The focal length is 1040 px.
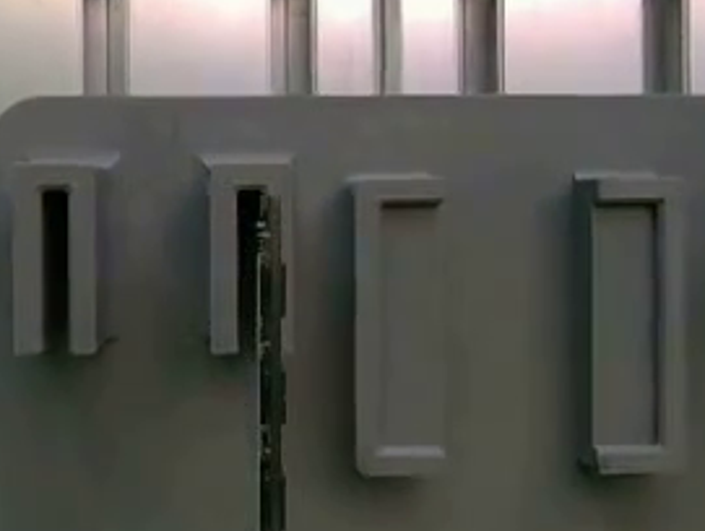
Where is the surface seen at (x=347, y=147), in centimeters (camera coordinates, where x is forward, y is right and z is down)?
(21.3, -0.1, -2.4)

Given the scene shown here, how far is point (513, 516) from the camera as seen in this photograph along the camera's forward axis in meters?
0.224

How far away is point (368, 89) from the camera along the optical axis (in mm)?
219

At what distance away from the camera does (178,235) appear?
8.25 inches

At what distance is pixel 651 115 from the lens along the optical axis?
223mm

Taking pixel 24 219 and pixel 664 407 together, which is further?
pixel 664 407

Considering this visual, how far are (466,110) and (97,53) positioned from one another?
78mm

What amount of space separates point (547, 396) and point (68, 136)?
0.112 m

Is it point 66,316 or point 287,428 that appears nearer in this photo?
point 66,316

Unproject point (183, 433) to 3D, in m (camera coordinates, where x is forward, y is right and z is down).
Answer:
(0.212, -0.035, 0.035)

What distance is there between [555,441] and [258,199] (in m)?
0.083

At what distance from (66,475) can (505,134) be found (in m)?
0.115

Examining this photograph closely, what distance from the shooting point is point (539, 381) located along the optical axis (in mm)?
222

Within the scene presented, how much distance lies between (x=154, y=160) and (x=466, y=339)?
0.074 m

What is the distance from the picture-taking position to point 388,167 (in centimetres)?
21.5

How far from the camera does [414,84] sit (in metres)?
0.221

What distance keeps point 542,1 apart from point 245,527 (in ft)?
0.416

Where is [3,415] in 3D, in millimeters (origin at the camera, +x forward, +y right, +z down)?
(207, -72, 31)

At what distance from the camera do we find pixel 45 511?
0.687ft

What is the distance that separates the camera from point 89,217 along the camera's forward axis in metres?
0.183

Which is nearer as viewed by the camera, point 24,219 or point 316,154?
point 24,219
